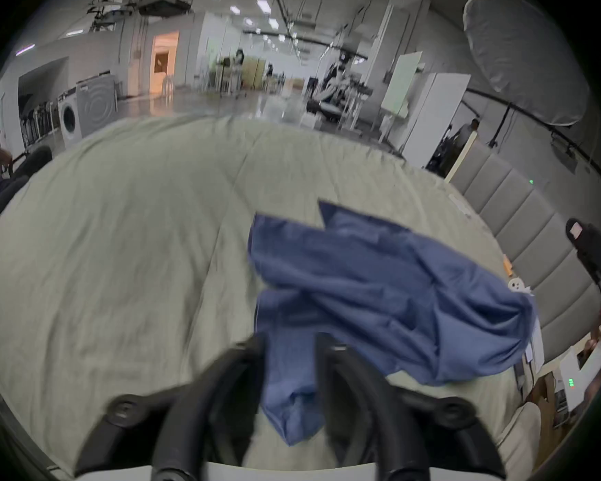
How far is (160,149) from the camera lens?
2.089ft

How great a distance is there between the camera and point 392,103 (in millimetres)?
3219

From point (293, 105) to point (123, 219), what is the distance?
3.757 m

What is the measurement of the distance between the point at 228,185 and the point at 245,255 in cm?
19.9

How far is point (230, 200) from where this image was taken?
0.339 metres

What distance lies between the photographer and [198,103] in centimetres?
444.3

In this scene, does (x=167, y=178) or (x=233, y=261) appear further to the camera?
(x=167, y=178)

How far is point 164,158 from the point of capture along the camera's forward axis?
562 mm

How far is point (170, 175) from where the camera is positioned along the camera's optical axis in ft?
1.482

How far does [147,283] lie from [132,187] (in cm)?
43.9

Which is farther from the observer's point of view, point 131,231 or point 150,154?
point 150,154

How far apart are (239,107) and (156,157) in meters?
3.835

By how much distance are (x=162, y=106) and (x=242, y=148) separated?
23.383 feet

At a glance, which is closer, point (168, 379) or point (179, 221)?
point (168, 379)

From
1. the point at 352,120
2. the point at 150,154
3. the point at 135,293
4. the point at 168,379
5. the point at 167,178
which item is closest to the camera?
the point at 168,379

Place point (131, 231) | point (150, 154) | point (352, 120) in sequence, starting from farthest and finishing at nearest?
1. point (352, 120)
2. point (150, 154)
3. point (131, 231)

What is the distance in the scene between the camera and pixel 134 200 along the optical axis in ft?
1.278

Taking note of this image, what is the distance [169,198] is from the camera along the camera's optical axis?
1.213 feet

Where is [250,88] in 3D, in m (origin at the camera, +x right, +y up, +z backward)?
(-1.562, 5.005, -5.034)

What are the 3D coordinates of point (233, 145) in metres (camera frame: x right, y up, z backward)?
(-0.205, 0.297, -0.541)

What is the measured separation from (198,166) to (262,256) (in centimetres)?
38.2

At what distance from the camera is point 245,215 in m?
0.308

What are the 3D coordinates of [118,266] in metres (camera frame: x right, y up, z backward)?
(-0.325, -0.043, -0.246)
